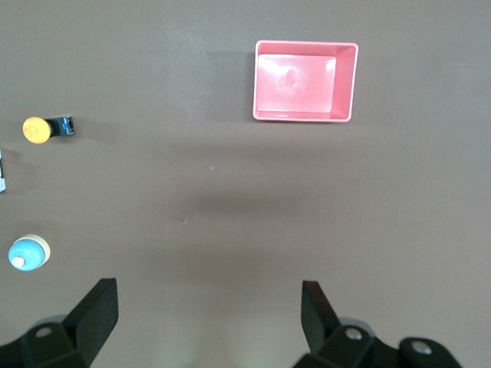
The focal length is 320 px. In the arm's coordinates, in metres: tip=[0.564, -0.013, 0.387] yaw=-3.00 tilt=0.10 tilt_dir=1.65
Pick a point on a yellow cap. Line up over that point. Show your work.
Yellow cap: pixel (35, 128)
Going straight down, the gripper lands at: (226, 160)
Gap right in the picture ~ -0.277 m
Gap up in the picture ~ 0.065 m
Picture right, in the arm's axes = (cos(yaw), sin(yaw)) = (cos(-3.00), sin(-3.00)) = (-0.990, -0.141)
Picture up, in the arm's axes = (-sin(yaw), cos(yaw)) = (0.141, -0.990)
Move = gap right * picture right + gap up * picture up = -0.277 * (-0.990, -0.141) + 0.065 * (0.141, -0.990) = (0.283, -0.025) m
Target = tip + move = (0.564, -0.013) + (0.283, -0.025) = (0.847, -0.038) m
Distance to move = sqrt(0.283**2 + (-0.025)**2) = 0.284 m
Lined up before the move (within 0.02 m)? 0.284 >= 0.02, so no
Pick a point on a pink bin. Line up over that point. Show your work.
Pink bin: pixel (304, 79)
Going straight down, the gripper lands at: (226, 160)
Gap right in the picture ~ 0.129 m
Gap up in the picture ~ 0.135 m
Picture right, in the arm's axes = (cos(yaw), sin(yaw)) = (cos(-3.00), sin(-3.00)) = (-0.990, -0.141)
Picture up, in the arm's axes = (-sin(yaw), cos(yaw)) = (0.141, -0.990)
Move = gap right * picture right + gap up * picture up = 0.129 * (-0.990, -0.141) + 0.135 * (0.141, -0.990) = (-0.109, -0.152) m
Target = tip + move = (0.564, -0.013) + (-0.109, -0.152) = (0.455, -0.165) m
Distance to move = sqrt((-0.109)**2 + (-0.152)**2) = 0.187 m
Lined up before the move (within 0.02 m)? 0.187 >= 0.02, so no
